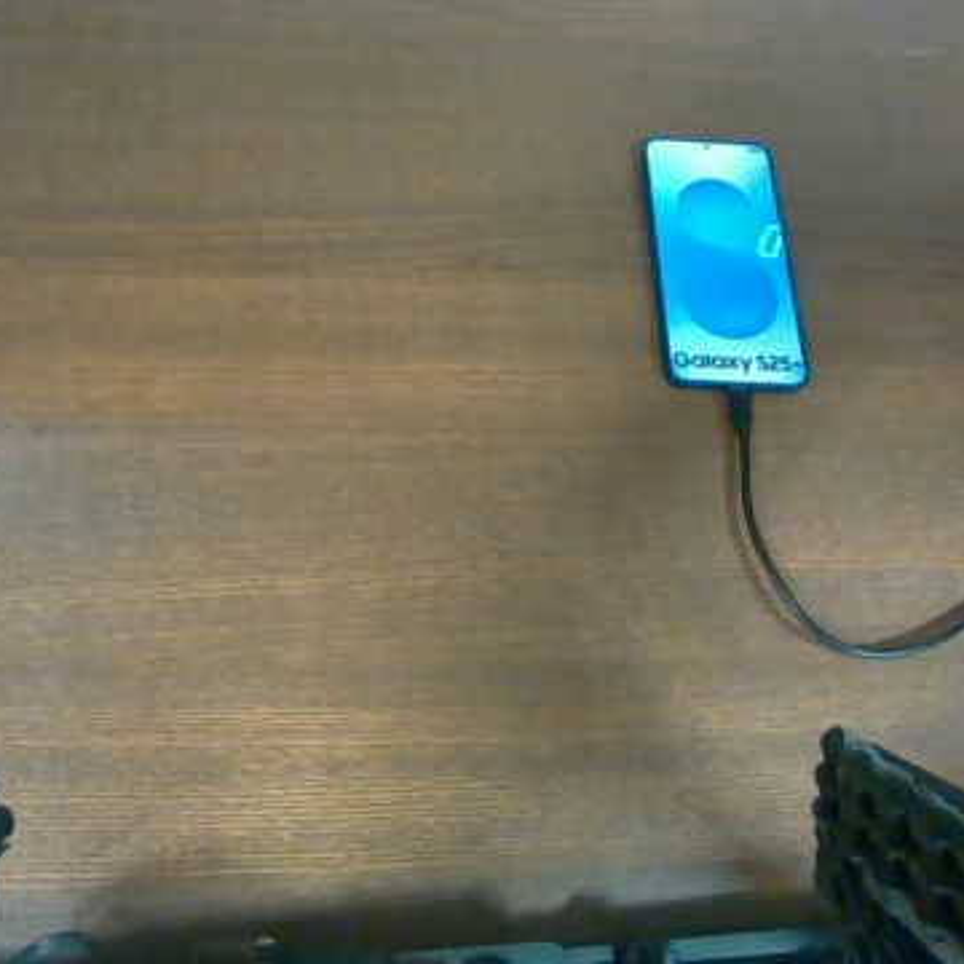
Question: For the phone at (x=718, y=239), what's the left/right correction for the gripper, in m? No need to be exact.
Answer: 0.17 right

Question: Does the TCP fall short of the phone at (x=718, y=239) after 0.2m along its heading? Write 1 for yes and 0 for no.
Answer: 1

